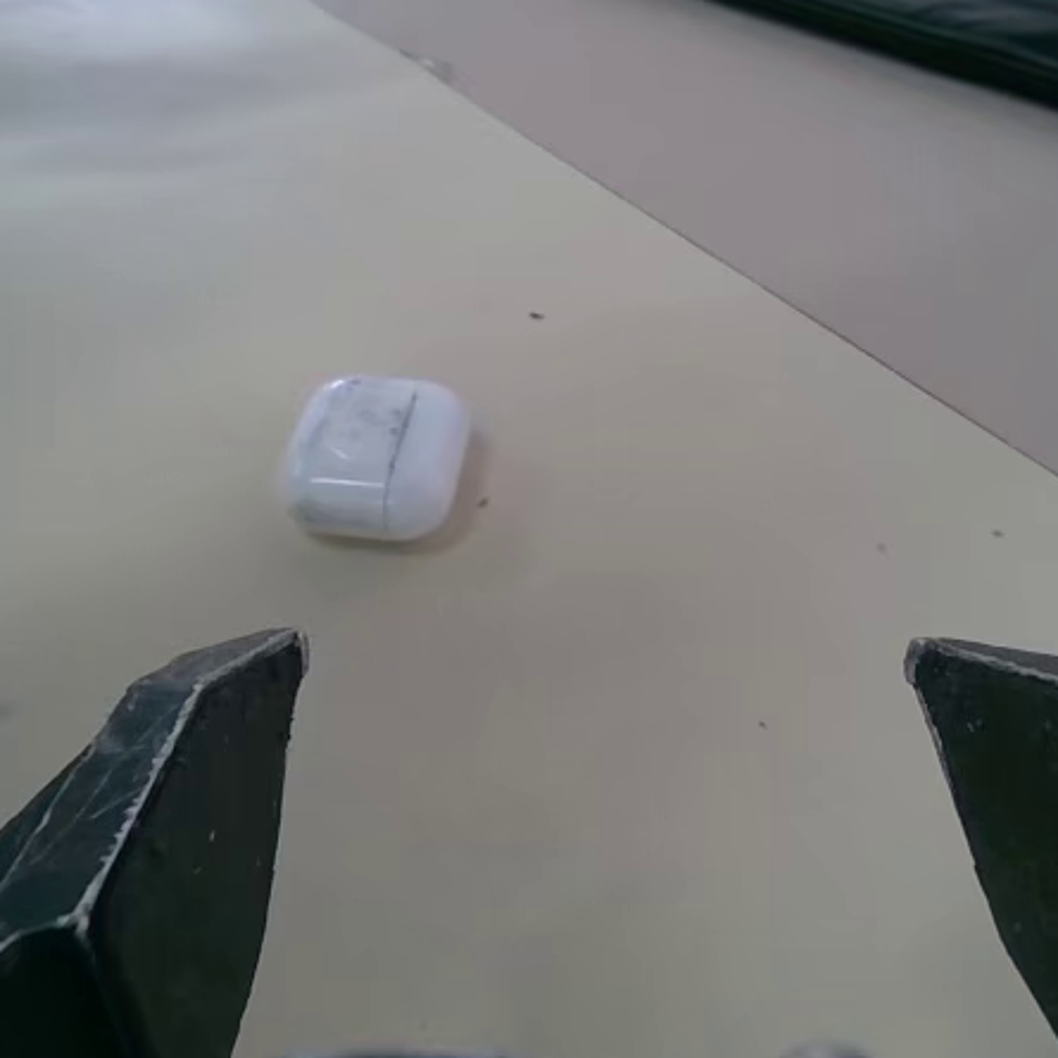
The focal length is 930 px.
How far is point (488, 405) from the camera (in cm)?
24.9
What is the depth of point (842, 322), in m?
0.31
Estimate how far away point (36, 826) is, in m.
0.06
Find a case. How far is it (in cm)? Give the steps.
Position in the image: (376, 457)
Opposite edges: (289, 446), (461, 471)
Size in pixels = √((461 − 289)² + (471 − 446)²) = 174 px
True size ≈ 4.0 cm
Depth = focal length × true size ÷ size in pixels = 930 × 4.0 ÷ 174 = 21.4 cm
